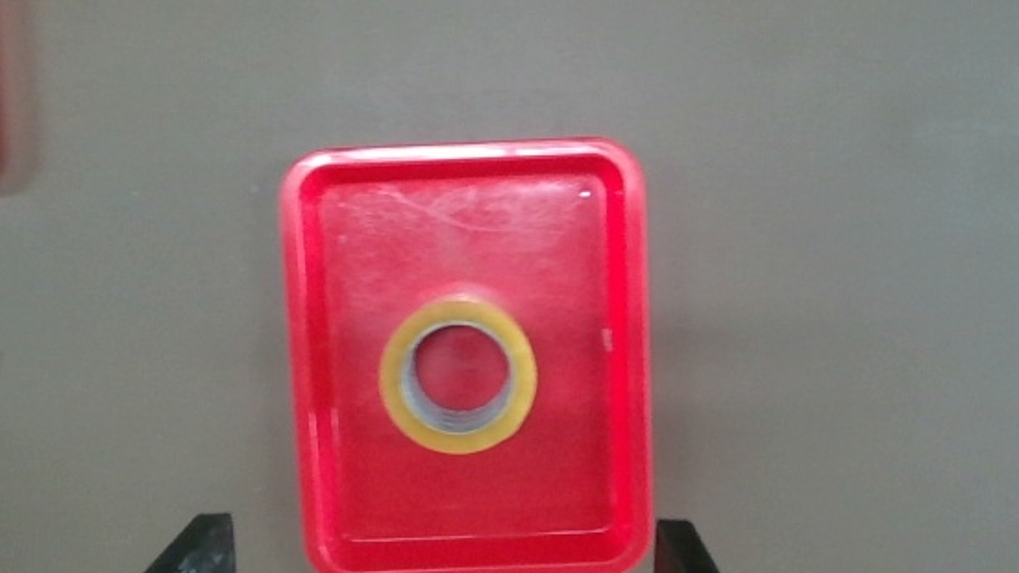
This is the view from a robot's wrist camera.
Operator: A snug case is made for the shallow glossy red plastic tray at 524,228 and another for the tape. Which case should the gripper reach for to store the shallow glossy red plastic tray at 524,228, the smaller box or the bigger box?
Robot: The bigger box
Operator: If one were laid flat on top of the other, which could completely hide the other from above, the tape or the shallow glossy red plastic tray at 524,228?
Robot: The shallow glossy red plastic tray
